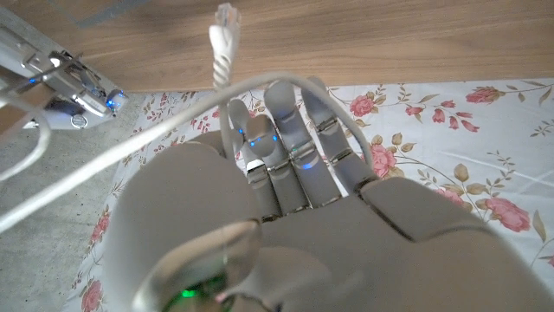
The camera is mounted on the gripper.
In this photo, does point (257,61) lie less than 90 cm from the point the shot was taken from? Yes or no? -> yes
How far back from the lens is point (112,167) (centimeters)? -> 80.7 cm
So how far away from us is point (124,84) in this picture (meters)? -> 0.764 m
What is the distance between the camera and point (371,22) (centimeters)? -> 30.5 cm
